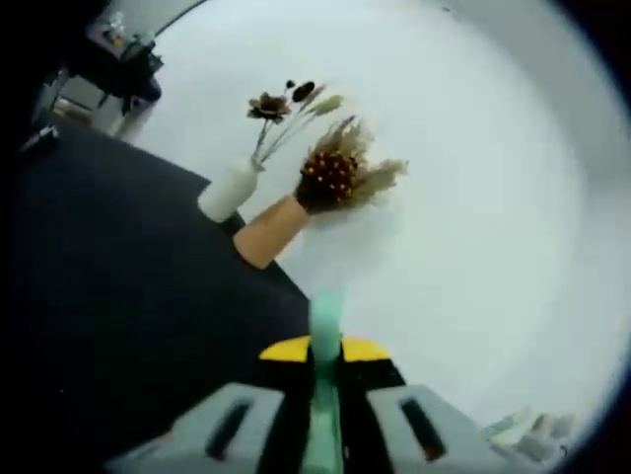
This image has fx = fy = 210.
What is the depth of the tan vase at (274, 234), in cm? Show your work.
Actual span ≈ 7.6 cm
Opposite edges: (258, 215), (285, 247)
Span in the image = √((285 − 258)² + (247 − 215)²) = 42 px
Distance from the camera = focal length × actual span / span in the image = 210 × 7.6 / 42 = 38.0 cm
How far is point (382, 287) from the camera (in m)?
0.492
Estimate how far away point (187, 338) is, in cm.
13.7
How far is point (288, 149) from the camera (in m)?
0.501
